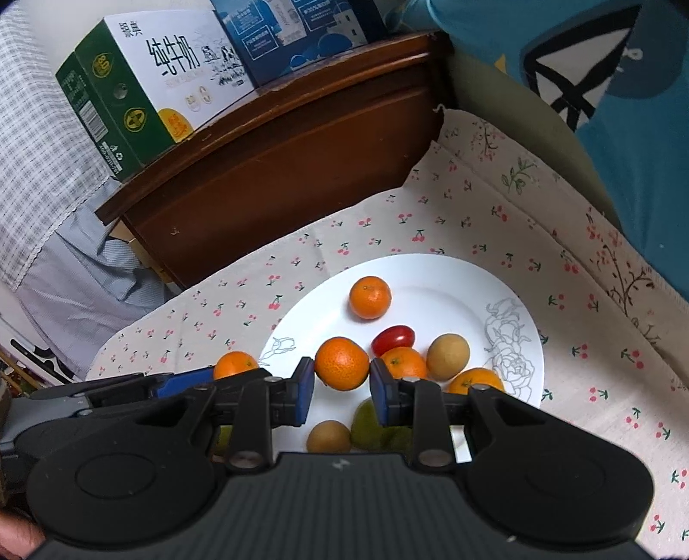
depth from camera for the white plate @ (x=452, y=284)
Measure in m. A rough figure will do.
0.23
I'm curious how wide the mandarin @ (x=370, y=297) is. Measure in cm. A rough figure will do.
3
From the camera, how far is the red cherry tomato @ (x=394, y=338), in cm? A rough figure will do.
21
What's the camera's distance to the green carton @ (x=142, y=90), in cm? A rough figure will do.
25
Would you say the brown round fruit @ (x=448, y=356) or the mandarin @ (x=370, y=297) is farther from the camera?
mandarin
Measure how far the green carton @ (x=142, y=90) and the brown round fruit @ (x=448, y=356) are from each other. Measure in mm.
387
